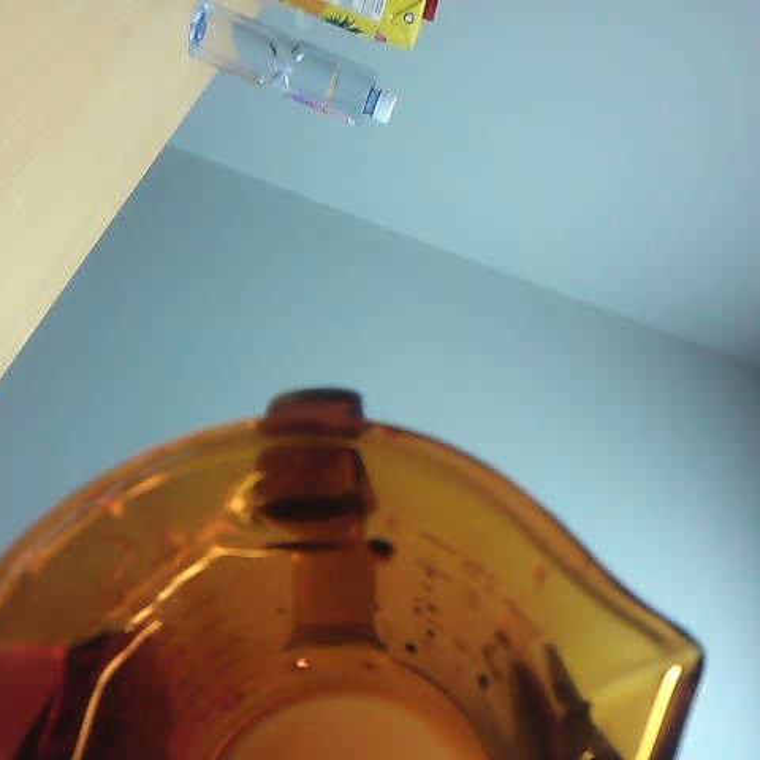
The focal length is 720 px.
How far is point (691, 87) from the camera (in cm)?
198.2
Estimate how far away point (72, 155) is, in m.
0.61
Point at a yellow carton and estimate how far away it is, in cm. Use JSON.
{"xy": [380, 27], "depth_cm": 85.1}
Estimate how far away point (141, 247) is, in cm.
217.4
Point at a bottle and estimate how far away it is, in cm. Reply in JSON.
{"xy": [326, 83], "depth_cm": 80.1}
